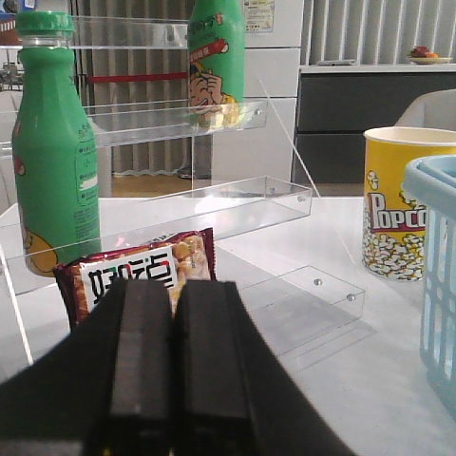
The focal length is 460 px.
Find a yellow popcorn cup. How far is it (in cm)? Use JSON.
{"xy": [405, 203], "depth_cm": 54.9}
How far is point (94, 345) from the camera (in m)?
0.084
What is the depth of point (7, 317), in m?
0.519
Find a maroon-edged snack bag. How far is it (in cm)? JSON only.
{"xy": [144, 269], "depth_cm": 37.1}
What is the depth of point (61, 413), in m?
0.065
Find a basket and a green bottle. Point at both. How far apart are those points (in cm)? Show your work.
Basket: pixel (449, 275), depth ≈ 35.1 cm
Green bottle: pixel (56, 161), depth ≈ 35.9 cm
Gap in the image plane ≈ 30.8 cm
Depth gap = 35.9 - 35.1 = 0.8 cm
Straight-line distance = sqrt(gap in the image plane^2 + depth gap^2) = sqrt(30.8^2 + 0.8^2) = 30.8 cm
